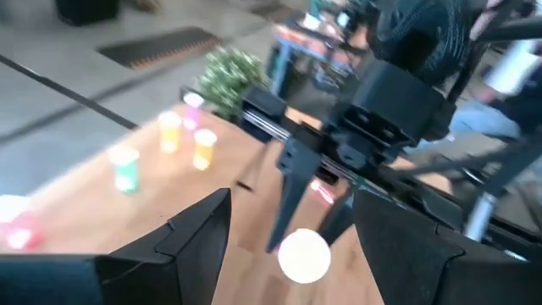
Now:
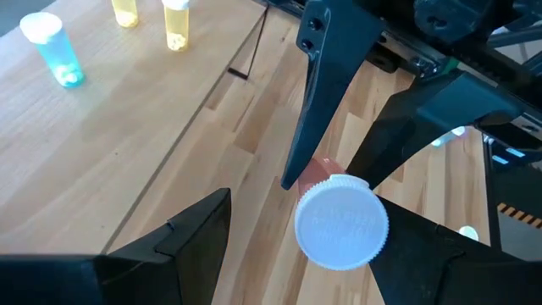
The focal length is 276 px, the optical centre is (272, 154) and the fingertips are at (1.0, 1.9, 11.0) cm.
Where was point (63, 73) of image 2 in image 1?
[126, 183]
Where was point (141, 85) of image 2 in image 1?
[174, 193]
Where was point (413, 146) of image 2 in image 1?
[344, 224]
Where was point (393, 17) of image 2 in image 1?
[328, 154]
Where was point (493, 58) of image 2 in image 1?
[382, 179]
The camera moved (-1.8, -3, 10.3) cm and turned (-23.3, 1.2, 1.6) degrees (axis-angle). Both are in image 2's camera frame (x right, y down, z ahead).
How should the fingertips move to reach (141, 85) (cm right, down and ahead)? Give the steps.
Same point in image 1: (174, 193)
Lens distortion: small
With the camera's turn undone = (174, 193) rotated by (23.3, -1.2, -1.6) degrees = (164, 82)
Shift in x = 164 − 141 = 23 px
Pixels from centre = 164 − 272 = -108 px
Depth = (focal length × move right − pixels from centre × move ahead) ÷ shift = (276 × (-1.8) − (-108) × 10.3) ÷ 23 = (-496.8 − (-1112.4)) ÷ 23 = 615.6 ÷ 23 = 26.8 cm
Right of the camera = (x − centre x) × depth ÷ focal length = (141 − 272) × 26.8 ÷ 276 = -12.7 cm
Down from the camera = (y − centre y) × depth ÷ focal length = (85 − 154) × 26.8 ÷ 276 = -6.7 cm
Offset = (right, down, depth) − fingertips = (-12.7, -6.7, 26.8) − (1.0, 1.9, 11.0) = (-13.7, -8.6, 15.8) cm
Between the fingers? no
